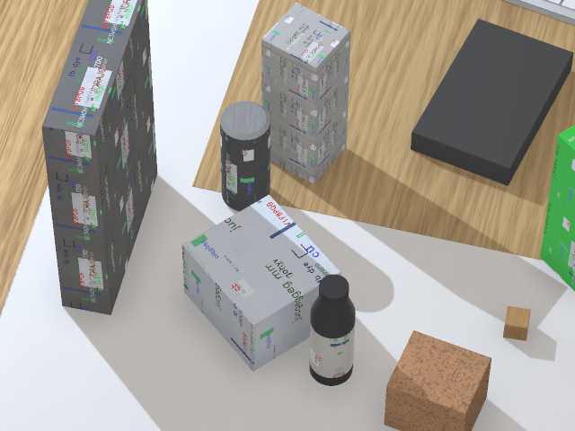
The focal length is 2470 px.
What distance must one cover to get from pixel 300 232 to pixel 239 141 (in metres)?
0.117

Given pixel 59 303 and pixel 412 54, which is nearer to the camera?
pixel 59 303

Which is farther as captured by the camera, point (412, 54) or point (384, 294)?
point (412, 54)

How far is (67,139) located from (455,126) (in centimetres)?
52.6

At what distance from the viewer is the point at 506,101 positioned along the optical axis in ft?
9.032

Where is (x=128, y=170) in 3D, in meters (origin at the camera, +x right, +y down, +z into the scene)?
(-0.165, -0.047, 2.566)

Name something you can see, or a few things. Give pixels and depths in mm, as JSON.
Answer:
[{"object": "can", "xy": [244, 154], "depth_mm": 2612}]

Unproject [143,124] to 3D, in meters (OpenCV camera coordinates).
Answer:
(-0.152, -0.096, 2.597)

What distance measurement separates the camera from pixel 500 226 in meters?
2.688

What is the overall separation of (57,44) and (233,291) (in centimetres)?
126.0

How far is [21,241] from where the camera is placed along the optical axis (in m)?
3.484

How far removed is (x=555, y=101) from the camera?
2.795 metres

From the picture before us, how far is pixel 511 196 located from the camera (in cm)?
271.3

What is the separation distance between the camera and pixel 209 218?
269.2 cm

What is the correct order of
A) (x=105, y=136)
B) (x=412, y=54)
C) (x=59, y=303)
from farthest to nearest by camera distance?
(x=412, y=54) → (x=59, y=303) → (x=105, y=136)

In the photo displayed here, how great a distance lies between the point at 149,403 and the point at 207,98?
16.30 inches

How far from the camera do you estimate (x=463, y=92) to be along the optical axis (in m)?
2.760

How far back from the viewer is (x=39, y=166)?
3.566 meters
